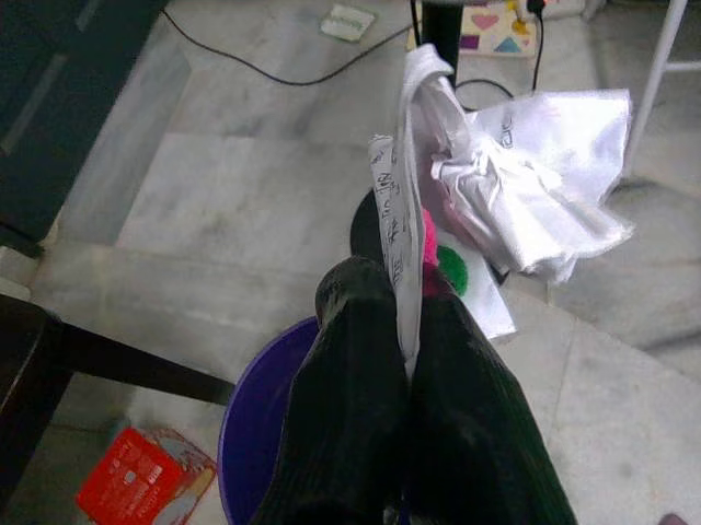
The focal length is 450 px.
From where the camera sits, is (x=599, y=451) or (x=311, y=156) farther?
(x=311, y=156)

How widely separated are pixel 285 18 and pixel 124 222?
0.59 meters

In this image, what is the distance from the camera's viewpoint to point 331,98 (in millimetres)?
931

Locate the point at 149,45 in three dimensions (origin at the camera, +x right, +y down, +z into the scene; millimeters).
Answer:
(-483, -514, 1080)

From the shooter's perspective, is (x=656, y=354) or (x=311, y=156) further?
(x=311, y=156)

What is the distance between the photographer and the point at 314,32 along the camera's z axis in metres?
1.01

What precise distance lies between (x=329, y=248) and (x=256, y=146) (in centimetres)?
28.2

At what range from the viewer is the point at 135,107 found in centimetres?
100.8

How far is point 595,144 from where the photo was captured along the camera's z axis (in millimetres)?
108

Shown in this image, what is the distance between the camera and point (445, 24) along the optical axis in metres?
0.42

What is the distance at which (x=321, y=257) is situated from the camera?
2.652 feet

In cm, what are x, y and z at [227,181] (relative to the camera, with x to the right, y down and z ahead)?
(-24.5, -15.4, 89.6)

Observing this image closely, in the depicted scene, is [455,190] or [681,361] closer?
[455,190]

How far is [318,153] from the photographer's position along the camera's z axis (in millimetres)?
887

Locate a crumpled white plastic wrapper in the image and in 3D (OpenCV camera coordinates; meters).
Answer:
(515, 186), at (0.040, -0.017, 0.106)

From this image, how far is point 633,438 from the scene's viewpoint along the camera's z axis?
64.5cm

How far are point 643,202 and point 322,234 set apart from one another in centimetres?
56.2

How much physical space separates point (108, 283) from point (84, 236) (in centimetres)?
12.6
